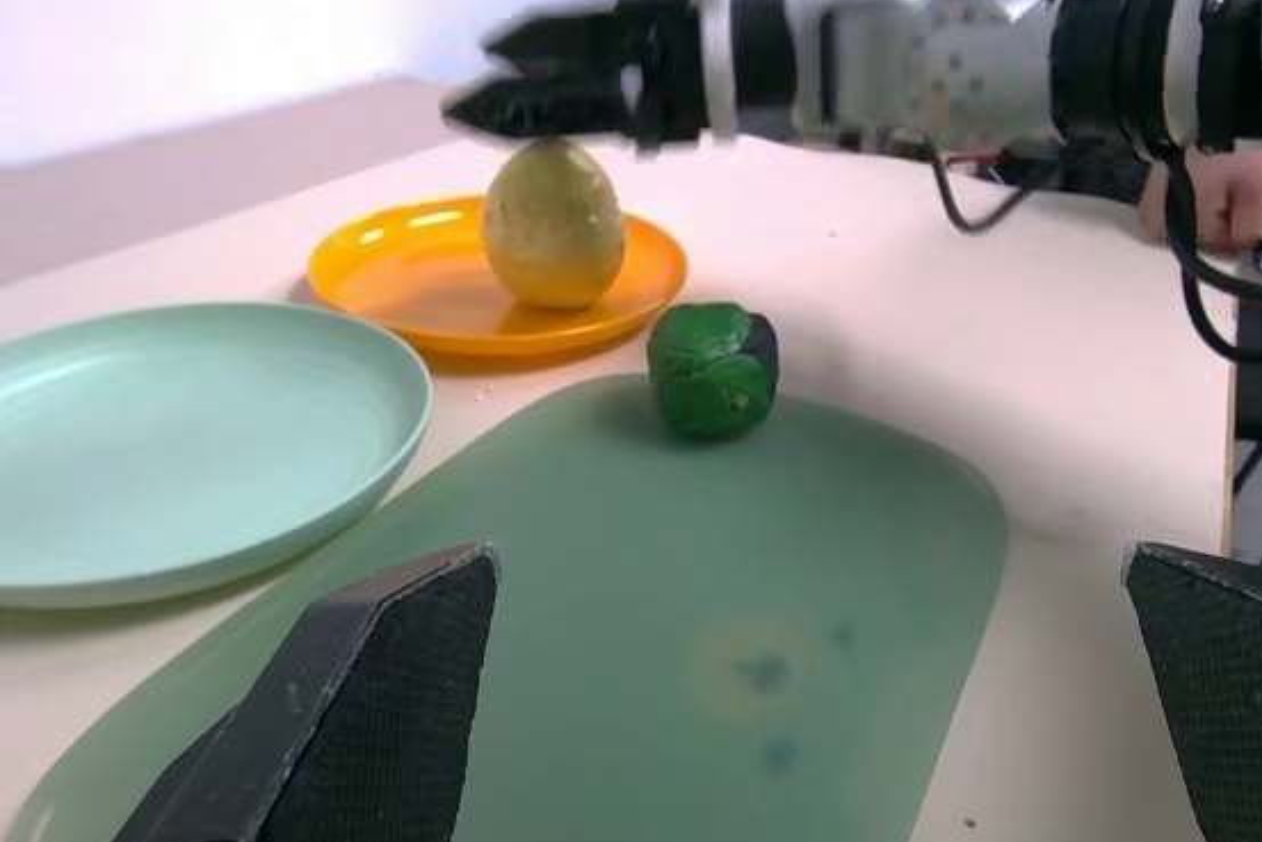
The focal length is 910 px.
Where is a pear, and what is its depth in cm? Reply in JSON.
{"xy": [553, 224], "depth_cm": 42.4}
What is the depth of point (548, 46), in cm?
35.0
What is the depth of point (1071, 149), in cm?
32.0
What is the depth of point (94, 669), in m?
0.259
